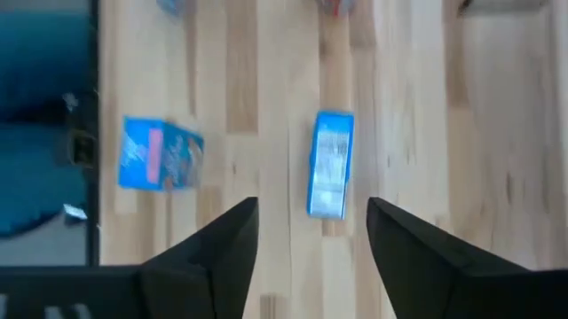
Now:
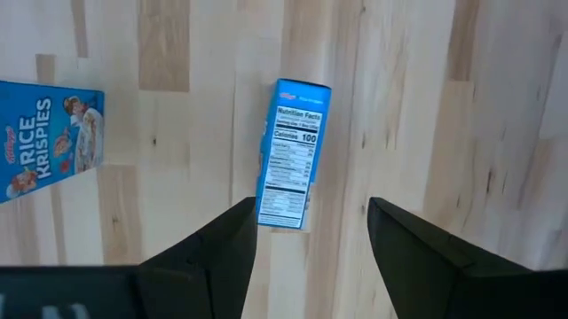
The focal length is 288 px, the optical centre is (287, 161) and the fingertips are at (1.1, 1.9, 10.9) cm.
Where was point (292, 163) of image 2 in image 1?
[331, 170]
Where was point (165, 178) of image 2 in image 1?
[241, 194]
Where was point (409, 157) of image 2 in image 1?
[429, 170]
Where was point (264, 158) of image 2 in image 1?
[312, 169]
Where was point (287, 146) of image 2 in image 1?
[327, 158]
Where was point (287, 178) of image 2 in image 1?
[328, 181]
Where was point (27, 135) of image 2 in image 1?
[172, 155]
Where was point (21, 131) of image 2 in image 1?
[170, 152]
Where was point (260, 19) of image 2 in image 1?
[303, 82]
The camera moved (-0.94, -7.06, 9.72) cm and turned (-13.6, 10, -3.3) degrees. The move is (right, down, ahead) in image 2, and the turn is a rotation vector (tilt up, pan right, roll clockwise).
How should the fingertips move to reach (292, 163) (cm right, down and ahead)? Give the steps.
Same point in image 1: (331, 170)
Lens distortion: small
Without the rotation = (331, 170) rotated by (13.6, -10, 3.3) degrees = (282, 102)
Parallax in y = 102 - 163 = -61 px
Pixels from centre = 102 - 161 = -59 px
Depth = (focal length × move down - pixels from centre × move ahead) / parallax = (288 × (-7.06) - (-59) × 9.72) / (-61) = (-2033.28 - (-573.48)) / (-61) = -1459.8 / (-61) = 23.9 cm
Right of the camera = (x - centre x) × depth / focal length = (292 - 287) × 23.9 / 288 = 0.4 cm
Down from the camera = (y - centre y) × depth / focal length = (163 - 161) × 23.9 / 288 = 0.2 cm
From the fingertips = (right, down, depth) - fingertips = (0.4, 0.2, 23.9) - (1.1, 1.9, 10.9) = (-0.7, -1.7, 13.0) cm
If I closed now, would that point be between the fingertips? no
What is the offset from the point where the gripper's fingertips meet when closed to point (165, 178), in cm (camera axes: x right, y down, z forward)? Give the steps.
Same point in image 1: (241, 194)
Lens distortion: small
Without the rotation = (241, 194) rotated by (13.6, -10, 3.3) degrees = (187, 121)
Parallax in y = 121 - 178 = -57 px
Pixels from centre = 121 - 161 = -40 px
Depth = (focal length × move down - pixels from centre × move ahead) / parallax = (288 × (-7.06) - (-40) × 9.72) / (-57) = (-2033.28 - (-388.8)) / (-57) = -1644.48 / (-57) = 28.9 cm
Right of the camera = (x - centre x) × depth / focal length = (165 - 287) × 28.9 / 288 = -12.2 cm
Down from the camera = (y - centre y) × depth / focal length = (178 - 161) × 28.9 / 288 = 1.7 cm
From the fingertips = (right, down, depth) - fingertips = (-12.2, 1.7, 28.9) - (1.1, 1.9, 10.9) = (-13.3, -0.2, 18.0) cm
If I closed now, would that point be between the fingertips? no
